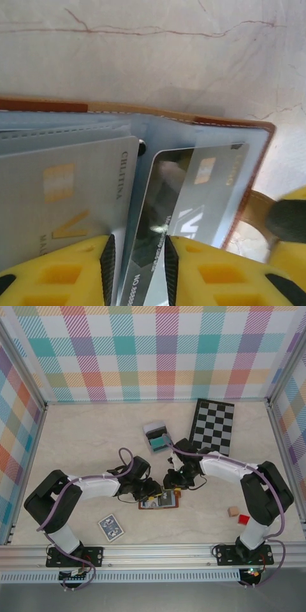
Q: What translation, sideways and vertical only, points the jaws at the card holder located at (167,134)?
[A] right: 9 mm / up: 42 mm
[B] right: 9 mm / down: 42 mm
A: [A]
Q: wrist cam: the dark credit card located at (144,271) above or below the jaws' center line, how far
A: down: 17 mm
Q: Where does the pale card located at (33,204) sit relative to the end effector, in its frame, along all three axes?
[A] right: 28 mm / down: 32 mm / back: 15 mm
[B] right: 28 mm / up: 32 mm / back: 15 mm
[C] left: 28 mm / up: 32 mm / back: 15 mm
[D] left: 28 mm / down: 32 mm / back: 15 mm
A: [C]
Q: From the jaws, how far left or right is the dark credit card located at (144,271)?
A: right: 2 mm
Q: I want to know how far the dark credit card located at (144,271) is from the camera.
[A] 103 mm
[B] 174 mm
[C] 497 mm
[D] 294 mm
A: [A]
